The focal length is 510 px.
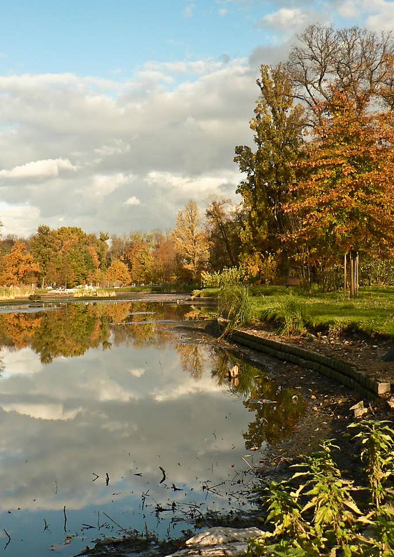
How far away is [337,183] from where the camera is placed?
614 inches

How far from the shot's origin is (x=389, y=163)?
52.1ft

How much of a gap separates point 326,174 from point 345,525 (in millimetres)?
13996

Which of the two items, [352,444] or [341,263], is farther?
[341,263]

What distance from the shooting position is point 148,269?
57.7 meters

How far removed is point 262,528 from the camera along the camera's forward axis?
151 inches

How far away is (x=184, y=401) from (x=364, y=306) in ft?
23.4

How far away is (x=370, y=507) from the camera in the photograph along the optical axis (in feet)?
12.0

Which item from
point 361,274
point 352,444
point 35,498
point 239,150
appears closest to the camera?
point 35,498

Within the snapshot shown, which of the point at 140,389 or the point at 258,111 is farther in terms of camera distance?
the point at 258,111

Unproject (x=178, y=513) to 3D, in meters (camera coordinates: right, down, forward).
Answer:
(-0.15, 1.90, 4.22)

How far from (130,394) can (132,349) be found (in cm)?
495

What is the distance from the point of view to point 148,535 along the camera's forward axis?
3.85m

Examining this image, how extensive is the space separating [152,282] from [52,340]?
43.5 meters

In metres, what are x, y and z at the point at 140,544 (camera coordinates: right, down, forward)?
(-0.40, 1.88, 3.70)

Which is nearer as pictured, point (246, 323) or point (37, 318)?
point (246, 323)

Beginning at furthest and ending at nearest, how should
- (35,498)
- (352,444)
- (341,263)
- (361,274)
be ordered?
(361,274), (341,263), (352,444), (35,498)

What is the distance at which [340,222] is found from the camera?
15.8 m

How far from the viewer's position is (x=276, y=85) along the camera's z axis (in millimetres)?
29175

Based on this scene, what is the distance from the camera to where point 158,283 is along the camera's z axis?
58.4 metres

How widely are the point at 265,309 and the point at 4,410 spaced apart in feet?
31.6

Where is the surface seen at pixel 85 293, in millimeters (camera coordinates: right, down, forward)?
(-9768, 1308, 44711)

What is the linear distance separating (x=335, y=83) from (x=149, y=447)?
25984 millimetres
